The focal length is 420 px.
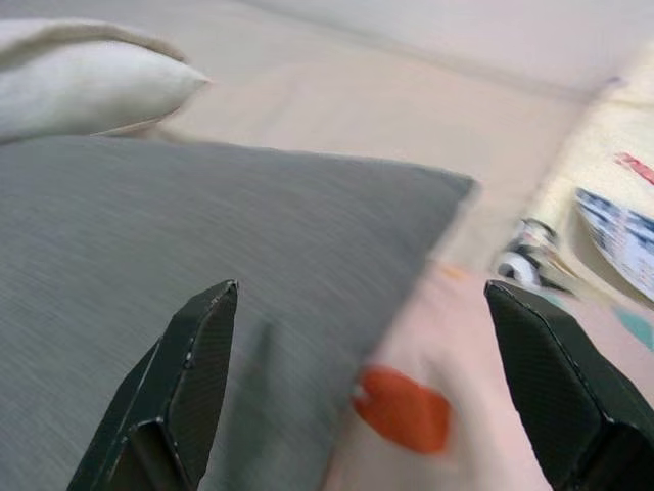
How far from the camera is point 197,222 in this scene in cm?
20.3

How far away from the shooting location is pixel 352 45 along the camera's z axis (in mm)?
853

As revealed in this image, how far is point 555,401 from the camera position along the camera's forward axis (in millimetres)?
80

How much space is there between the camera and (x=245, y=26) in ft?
2.900

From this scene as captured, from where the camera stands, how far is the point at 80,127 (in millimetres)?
391

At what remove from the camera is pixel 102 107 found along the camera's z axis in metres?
0.398

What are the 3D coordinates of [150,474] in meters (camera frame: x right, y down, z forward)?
(-0.030, 0.039, 0.069)

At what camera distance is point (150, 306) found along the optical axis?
0.560 ft

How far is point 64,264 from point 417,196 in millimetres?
186

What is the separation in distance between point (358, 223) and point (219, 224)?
0.231ft

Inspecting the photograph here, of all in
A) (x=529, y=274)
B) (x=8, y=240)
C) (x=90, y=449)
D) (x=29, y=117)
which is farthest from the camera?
(x=529, y=274)

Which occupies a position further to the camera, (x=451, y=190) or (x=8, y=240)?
(x=451, y=190)

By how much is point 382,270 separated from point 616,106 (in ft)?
1.947

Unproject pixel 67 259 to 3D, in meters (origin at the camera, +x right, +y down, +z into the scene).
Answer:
(-0.118, 0.008, 0.187)

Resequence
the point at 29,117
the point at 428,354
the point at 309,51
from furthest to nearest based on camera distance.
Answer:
1. the point at 309,51
2. the point at 29,117
3. the point at 428,354

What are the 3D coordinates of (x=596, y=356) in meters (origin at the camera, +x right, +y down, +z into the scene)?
(0.049, 0.021, 0.077)

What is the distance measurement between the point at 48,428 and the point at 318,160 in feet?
0.612

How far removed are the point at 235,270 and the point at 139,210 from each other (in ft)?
0.218

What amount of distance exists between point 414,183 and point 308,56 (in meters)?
0.672

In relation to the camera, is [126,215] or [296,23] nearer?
[126,215]

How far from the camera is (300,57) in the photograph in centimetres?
83.3

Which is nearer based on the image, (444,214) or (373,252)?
(373,252)

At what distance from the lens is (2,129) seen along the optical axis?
1.123 feet
